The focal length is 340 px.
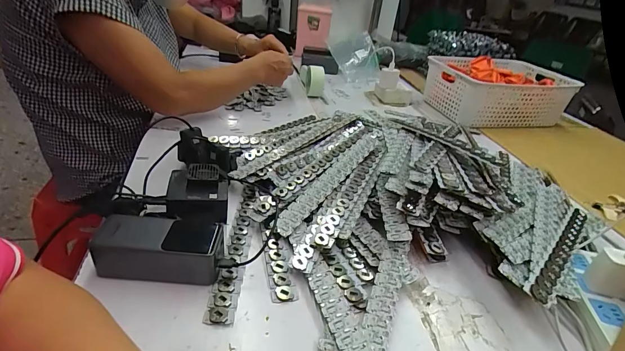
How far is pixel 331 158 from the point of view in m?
0.542

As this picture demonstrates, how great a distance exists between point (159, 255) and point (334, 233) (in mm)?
201

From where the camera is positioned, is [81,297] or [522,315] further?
[522,315]

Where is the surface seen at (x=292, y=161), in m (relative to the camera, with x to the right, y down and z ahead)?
(-0.032, -0.022, 0.531)

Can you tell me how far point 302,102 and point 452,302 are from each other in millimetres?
658

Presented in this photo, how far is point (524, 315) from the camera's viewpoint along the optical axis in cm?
39.7

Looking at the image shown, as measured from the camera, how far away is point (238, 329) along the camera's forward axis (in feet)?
1.113

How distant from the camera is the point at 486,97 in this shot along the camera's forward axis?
2.678 feet

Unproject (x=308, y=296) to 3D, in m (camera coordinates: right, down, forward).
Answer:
(-0.005, 0.135, 0.376)

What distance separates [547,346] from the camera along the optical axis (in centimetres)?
36.9

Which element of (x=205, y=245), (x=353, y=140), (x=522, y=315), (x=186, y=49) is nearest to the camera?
(x=205, y=245)

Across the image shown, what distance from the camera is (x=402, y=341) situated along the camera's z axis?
0.341 metres

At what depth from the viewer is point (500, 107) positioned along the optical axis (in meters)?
0.850

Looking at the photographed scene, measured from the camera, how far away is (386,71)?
92.0 centimetres

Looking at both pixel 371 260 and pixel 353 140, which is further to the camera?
pixel 353 140

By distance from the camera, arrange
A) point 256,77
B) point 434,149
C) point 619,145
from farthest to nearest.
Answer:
point 619,145
point 256,77
point 434,149

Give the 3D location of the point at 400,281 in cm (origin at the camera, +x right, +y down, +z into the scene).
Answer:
(10.3, 12.4, 39.3)

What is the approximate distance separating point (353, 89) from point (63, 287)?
93.8cm

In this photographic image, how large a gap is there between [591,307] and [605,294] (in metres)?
0.041

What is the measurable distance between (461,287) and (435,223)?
0.090m

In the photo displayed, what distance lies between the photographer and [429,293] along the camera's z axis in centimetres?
40.6

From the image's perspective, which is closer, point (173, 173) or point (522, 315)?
point (522, 315)

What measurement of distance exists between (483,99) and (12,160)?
2331mm
